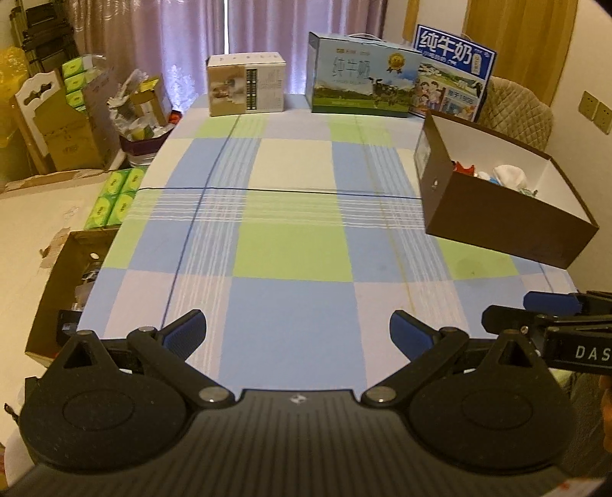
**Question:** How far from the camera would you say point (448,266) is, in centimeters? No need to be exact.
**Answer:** 37

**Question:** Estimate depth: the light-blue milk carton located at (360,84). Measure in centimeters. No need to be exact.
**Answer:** 62

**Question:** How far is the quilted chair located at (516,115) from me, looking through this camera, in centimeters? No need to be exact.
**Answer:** 70

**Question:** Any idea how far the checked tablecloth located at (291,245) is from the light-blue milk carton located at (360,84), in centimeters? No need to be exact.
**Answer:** 49

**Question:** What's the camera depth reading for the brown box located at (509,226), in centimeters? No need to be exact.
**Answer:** 36

